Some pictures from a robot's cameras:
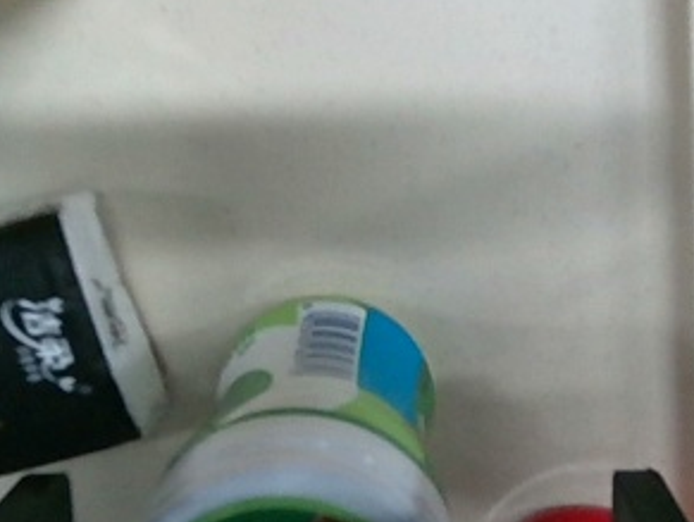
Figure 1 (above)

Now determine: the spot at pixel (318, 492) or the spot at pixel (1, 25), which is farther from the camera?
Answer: The spot at pixel (1, 25)
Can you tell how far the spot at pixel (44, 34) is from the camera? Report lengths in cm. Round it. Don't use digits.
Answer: Twenty-one centimetres
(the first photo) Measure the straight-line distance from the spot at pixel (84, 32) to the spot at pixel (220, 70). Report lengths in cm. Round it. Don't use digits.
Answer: Three centimetres
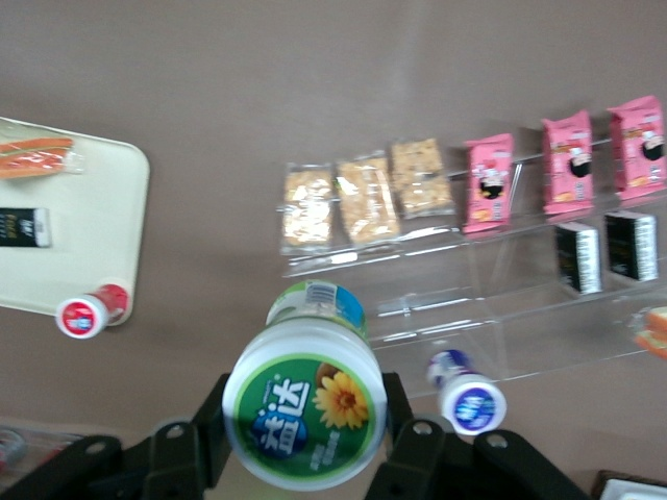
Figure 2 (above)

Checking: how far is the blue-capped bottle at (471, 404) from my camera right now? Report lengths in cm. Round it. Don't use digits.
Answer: Thirty-seven centimetres
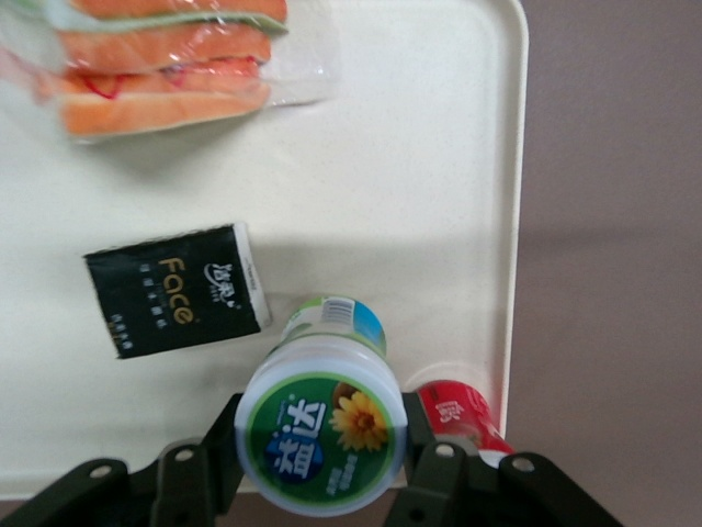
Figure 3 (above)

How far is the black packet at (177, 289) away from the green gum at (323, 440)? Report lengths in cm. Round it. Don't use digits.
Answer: Eleven centimetres
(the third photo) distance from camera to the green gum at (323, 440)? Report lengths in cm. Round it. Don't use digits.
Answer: Thirteen centimetres
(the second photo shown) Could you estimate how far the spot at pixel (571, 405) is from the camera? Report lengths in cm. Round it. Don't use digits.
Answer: Sixty-three centimetres
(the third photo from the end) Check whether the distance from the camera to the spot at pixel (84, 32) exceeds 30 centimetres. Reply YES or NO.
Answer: NO
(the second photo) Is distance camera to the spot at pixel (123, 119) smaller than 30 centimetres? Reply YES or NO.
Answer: NO
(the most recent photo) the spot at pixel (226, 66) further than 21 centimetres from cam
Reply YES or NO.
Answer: NO
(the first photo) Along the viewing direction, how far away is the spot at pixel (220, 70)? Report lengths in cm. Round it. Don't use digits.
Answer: Twenty-one centimetres
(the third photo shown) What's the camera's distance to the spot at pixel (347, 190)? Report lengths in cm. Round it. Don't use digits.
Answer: Twenty-two centimetres
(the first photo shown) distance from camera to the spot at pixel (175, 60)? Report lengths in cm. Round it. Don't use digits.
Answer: Twenty-one centimetres
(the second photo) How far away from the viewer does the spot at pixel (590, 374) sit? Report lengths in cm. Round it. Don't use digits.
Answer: Sixty-two centimetres
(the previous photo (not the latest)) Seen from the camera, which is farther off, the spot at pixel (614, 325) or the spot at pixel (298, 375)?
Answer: The spot at pixel (614, 325)
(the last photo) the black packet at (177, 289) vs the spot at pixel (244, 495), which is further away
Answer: The spot at pixel (244, 495)
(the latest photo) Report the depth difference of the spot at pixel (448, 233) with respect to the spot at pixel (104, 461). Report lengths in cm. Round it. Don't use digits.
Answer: Twelve centimetres
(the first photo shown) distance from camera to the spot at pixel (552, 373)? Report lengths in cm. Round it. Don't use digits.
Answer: Twenty-two centimetres
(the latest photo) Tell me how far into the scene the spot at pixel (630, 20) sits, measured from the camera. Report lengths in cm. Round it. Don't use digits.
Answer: Twenty centimetres
